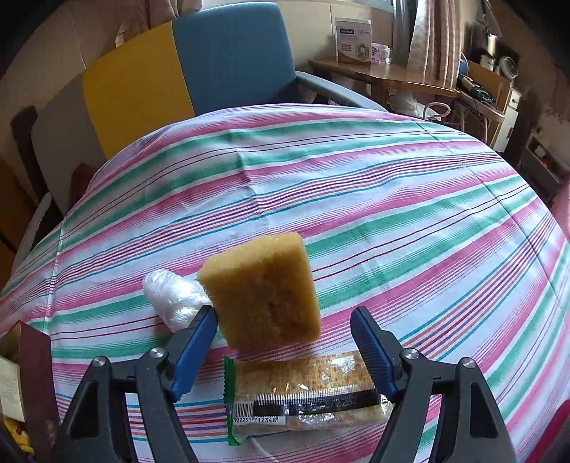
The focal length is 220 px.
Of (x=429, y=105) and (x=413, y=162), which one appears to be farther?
(x=429, y=105)

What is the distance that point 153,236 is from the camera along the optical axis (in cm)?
20.8

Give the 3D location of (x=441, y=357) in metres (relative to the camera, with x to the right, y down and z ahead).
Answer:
(0.118, 0.081, 0.117)

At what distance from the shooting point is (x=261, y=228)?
0.201 meters

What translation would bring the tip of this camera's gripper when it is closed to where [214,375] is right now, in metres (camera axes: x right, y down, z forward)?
(-0.050, 0.054, 0.003)

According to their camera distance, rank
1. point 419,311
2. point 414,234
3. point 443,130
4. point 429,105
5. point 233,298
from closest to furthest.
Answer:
point 233,298
point 419,311
point 414,234
point 443,130
point 429,105

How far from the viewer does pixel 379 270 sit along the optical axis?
164 mm

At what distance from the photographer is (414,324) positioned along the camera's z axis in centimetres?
13.6

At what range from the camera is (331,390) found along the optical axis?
9.7cm

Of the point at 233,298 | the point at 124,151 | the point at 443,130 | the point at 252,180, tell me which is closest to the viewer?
the point at 233,298

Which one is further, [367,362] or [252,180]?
[252,180]

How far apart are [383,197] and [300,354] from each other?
0.567 ft

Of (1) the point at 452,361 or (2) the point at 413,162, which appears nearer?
(1) the point at 452,361

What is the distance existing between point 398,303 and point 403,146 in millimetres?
242

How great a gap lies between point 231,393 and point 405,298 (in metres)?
0.142

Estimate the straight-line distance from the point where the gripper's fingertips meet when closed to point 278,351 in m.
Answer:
0.036

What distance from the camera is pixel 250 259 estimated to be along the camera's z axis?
105 mm

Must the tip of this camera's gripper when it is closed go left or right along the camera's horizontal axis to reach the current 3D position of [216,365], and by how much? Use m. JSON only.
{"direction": "left", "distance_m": 0.049}

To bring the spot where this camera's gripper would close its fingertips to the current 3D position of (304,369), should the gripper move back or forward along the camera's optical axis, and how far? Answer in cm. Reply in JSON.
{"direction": "back", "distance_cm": 1.8}

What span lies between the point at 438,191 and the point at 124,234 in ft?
1.263

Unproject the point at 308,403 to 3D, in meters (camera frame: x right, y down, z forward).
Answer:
(0.013, 0.081, 0.093)

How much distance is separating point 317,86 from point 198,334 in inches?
26.98

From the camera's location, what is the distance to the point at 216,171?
23.5 cm

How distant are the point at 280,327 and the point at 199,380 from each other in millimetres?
78

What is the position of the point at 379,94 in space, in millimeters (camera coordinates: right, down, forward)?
(311, -498, 528)

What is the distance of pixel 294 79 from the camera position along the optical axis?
23.53 inches

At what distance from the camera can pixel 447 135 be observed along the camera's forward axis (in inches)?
11.47
